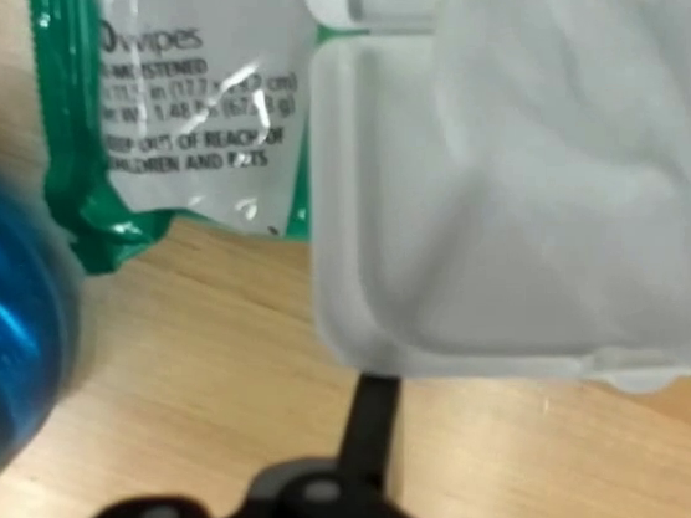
- pixel (671,501) distance from lens: 24.5cm
- camera range to pixel (88,334): 25.6cm
- nearer item, pixel (51,108) vs pixel (78,373): Pixel (51,108)
- 3D distance between pixel (88,334) and pixel (324,270): 11.9cm
